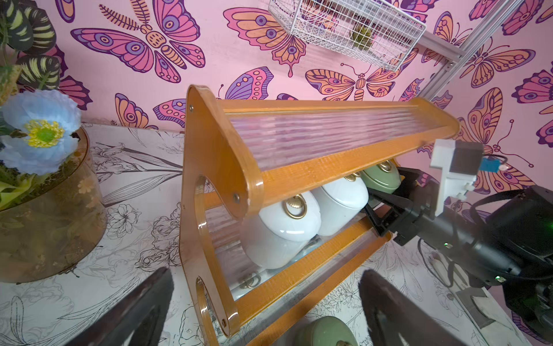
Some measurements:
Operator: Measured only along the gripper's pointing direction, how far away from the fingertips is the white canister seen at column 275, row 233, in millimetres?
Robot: 73 millimetres
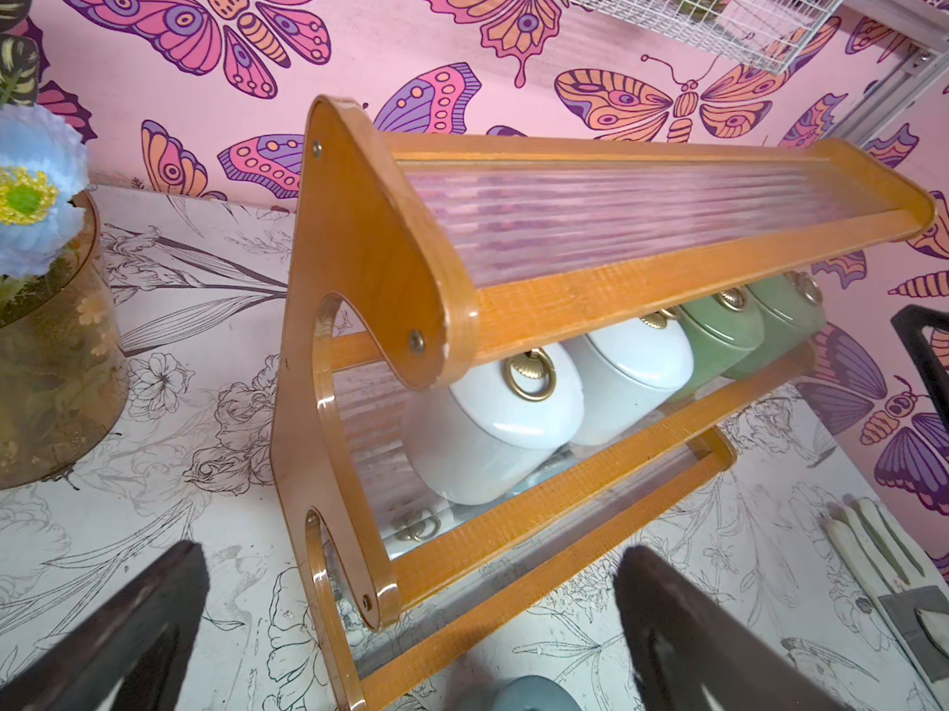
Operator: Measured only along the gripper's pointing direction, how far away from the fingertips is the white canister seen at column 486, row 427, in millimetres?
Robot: 81 millimetres
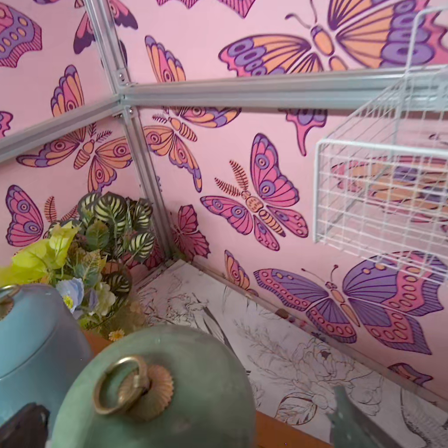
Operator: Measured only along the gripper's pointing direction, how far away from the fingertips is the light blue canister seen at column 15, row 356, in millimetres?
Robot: 60 millimetres
